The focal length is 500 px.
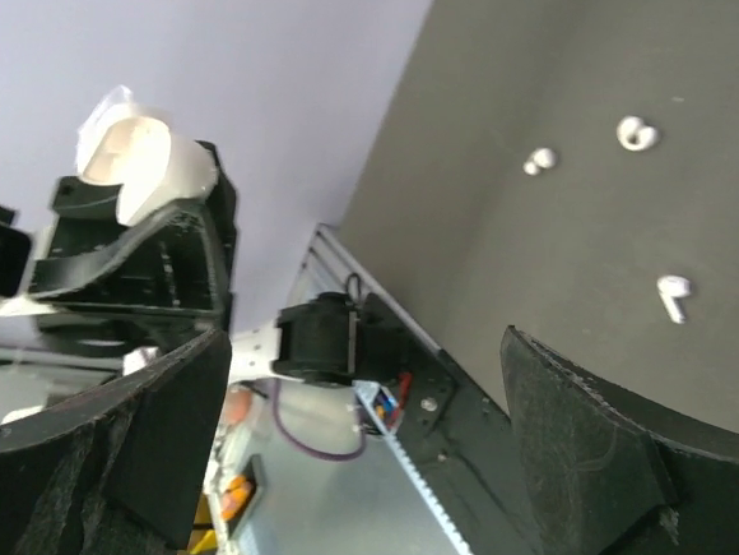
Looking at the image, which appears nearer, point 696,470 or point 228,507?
point 696,470

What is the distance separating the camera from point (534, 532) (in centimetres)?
38.8

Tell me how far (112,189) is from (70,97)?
426mm

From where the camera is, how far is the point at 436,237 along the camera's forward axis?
564 mm

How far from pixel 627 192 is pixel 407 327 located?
10.72 inches

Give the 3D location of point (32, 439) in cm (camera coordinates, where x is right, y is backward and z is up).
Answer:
(-4.8, -7.1, -2.3)

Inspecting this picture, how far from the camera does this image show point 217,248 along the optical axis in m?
0.239

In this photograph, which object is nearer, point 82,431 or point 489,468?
point 82,431

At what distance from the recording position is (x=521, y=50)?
1.655 feet

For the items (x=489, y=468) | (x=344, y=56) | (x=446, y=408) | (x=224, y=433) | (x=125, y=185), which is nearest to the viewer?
(x=125, y=185)

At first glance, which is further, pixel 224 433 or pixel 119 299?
pixel 224 433

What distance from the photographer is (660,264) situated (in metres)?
0.350

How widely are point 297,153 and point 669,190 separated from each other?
51.6 cm

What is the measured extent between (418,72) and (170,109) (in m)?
0.327

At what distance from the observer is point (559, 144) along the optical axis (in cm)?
44.4

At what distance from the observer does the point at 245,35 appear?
25.08 inches

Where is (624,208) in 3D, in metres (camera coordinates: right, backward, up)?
(0.198, -0.380, 0.053)

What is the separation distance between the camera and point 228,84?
656 millimetres

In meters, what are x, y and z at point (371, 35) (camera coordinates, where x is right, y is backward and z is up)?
(0.003, -0.700, 0.343)

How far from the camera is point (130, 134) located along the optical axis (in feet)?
0.665

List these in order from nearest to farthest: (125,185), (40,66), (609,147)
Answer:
(125,185) → (609,147) → (40,66)

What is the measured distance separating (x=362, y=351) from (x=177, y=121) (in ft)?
1.296

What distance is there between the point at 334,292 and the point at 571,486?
1.348 ft
